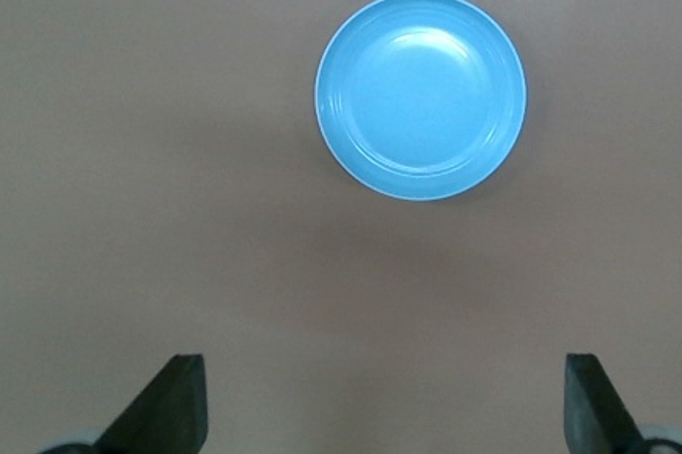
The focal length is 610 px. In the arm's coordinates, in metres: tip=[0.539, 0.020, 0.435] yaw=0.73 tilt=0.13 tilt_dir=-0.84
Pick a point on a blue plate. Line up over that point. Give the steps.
Blue plate: pixel (418, 79)
Going straight down, the gripper lands at: (415, 105)
Gap right in the image ≈ 0.004 m
Gap up in the image ≈ 0.025 m
Image right, in the arm's axes = (cos(yaw), sin(yaw)) = (cos(0.73), sin(0.73)) = (0.745, 0.667)
Image up, in the arm's axes = (-sin(yaw), cos(yaw)) = (-0.667, 0.745)
Move = gap right × image right + gap up × image up = 0.004 × (0.745, 0.667) + 0.025 × (-0.667, 0.745) = (-0.014, 0.021) m
New position = tip + move = (0.539, 0.020) + (-0.014, 0.021) = (0.525, 0.041) m
Length of the move = √((-0.014)² + 0.021²) = 0.025 m
Lined up already (within 0.02 m)? 0.025 ≥ 0.02, so no
